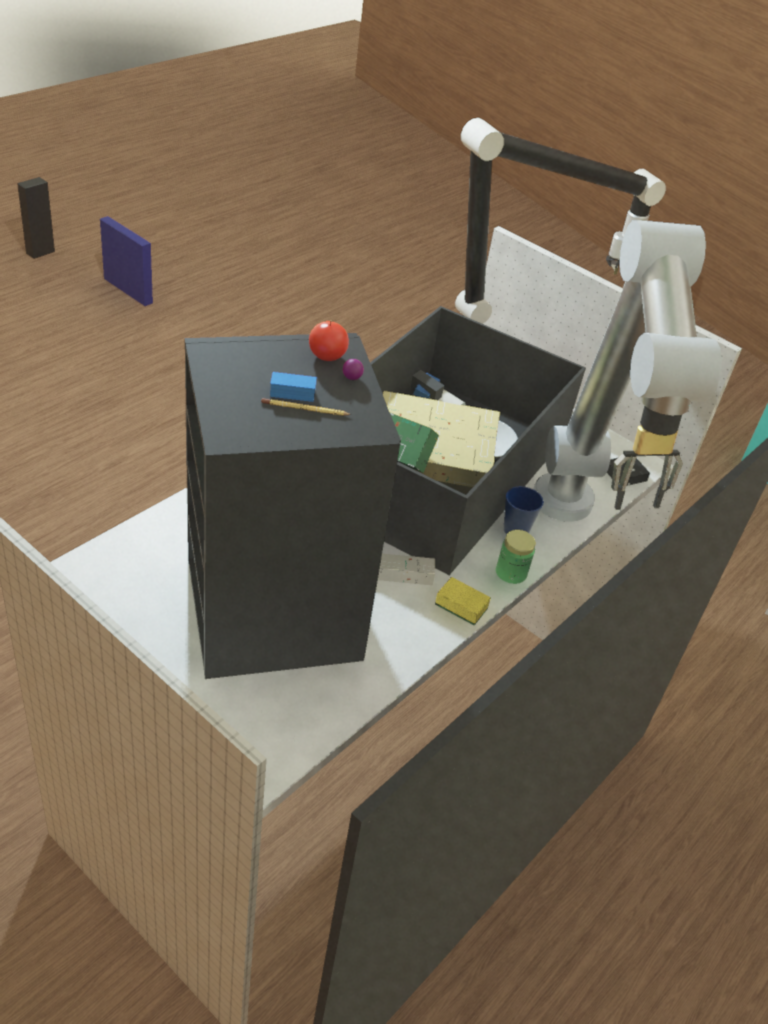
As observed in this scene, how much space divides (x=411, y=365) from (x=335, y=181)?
134.83 inches

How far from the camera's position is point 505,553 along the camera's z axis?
2127mm

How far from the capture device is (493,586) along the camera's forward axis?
2160 mm

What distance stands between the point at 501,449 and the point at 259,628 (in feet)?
2.990

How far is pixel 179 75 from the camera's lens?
255.30 inches

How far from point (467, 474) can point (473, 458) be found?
0.040 m

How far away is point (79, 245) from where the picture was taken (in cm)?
479.5

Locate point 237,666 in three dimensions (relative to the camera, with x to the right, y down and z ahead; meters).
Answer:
(-0.270, 0.285, 1.890)

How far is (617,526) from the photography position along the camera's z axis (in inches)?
113.45

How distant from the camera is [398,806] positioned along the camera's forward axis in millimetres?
1517

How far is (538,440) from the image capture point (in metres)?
2.329

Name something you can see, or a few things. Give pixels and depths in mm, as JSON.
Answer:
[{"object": "ball", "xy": [353, 369], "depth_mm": 1698}, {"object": "block", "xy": [293, 386], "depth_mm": 1647}]

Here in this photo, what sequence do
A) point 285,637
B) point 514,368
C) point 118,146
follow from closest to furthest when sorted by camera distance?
1. point 285,637
2. point 514,368
3. point 118,146

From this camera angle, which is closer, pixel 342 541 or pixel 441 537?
pixel 342 541

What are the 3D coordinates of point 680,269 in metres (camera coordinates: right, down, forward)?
(0.519, -0.424, 1.793)

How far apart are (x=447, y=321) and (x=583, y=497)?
571 millimetres

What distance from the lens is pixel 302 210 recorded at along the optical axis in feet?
17.469

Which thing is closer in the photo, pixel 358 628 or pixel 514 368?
pixel 358 628
